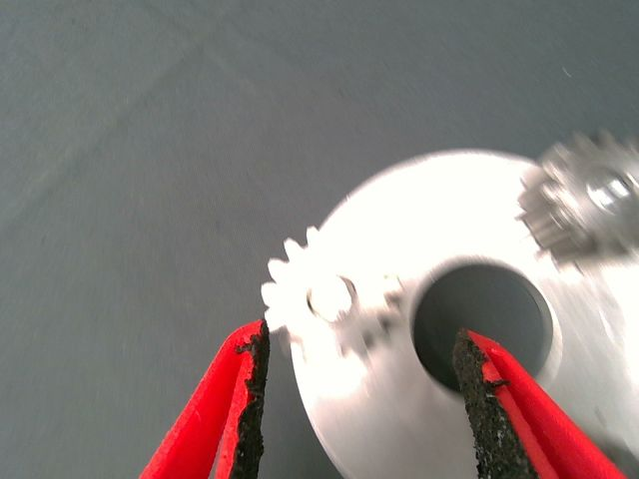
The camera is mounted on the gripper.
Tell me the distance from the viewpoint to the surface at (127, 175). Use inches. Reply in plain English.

The z-distance from the camera to the surface at (127, 175) is 6.4 inches.

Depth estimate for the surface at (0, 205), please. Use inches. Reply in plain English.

The surface at (0, 205) appears at a camera distance of 6.4 inches.

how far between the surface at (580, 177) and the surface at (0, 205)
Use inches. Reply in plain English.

The segment joining the surface at (580, 177) and the surface at (0, 205) has a length of 8.7 inches.

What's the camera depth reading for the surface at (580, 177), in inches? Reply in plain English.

The surface at (580, 177) sits 4.6 inches from the camera.

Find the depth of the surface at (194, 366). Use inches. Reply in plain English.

From where the picture was taken, the surface at (194, 366) is about 5.6 inches away.

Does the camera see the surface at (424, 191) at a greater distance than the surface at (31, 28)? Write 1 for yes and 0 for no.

0

